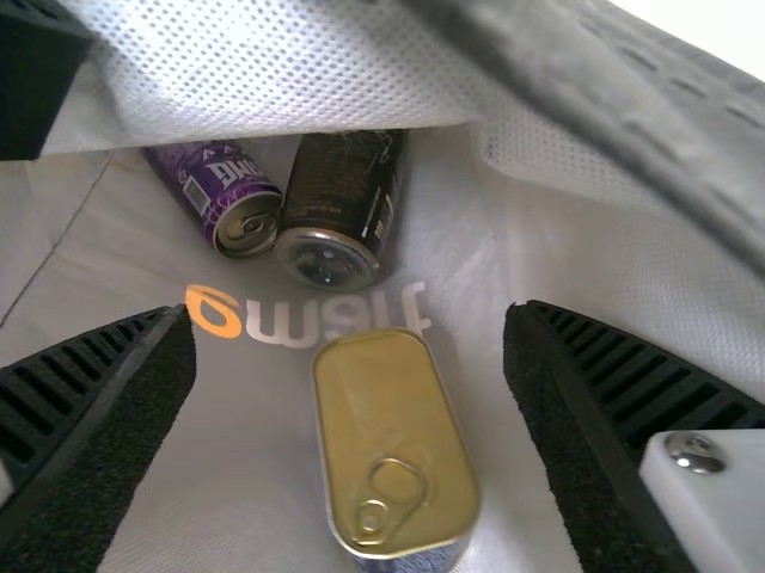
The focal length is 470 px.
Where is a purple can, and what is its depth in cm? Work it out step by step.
Location: (215, 179)
Opposite edges: (195, 208), (253, 164)
Apparent span = sqrt((253 - 195)^2 + (208 - 164)^2) = 73 px
True span ≈ 4.3 cm
Distance from the camera = focal length * true span / apparent span = 470 * 4.3 / 73 = 27.7 cm
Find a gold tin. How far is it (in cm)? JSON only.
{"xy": [380, 418], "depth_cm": 20.1}
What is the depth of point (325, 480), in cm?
18.7
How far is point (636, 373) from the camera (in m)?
0.08
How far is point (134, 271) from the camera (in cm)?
28.6
